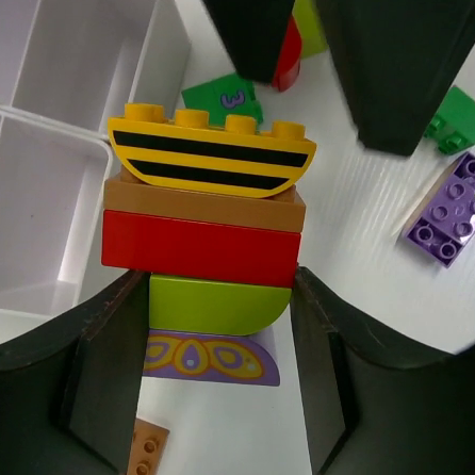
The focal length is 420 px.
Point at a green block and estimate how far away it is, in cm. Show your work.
Pixel: (198, 306)
Edges: (149, 300), (279, 315)
Span in the image = √((279 − 149)² + (315 − 300)²) = 131 px
True span ≈ 4.3 cm
Depth = focal length × true span / span in the image = 420 × 4.3 / 131 = 13.8 cm
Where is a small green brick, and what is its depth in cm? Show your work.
Pixel: (227, 95)
Edges: (183, 100), (256, 98)
Span in the image = √((256 − 183)² + (100 − 98)²) = 73 px
True span ≈ 4.3 cm
Depth = focal length × true span / span in the image = 420 × 4.3 / 73 = 24.7 cm
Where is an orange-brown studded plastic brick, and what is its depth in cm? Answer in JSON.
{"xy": [148, 442], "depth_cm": 26.7}
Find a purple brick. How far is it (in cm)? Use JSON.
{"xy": [471, 192], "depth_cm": 24.1}
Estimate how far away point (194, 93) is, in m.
0.247
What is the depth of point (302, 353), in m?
0.119
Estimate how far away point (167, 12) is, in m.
0.221
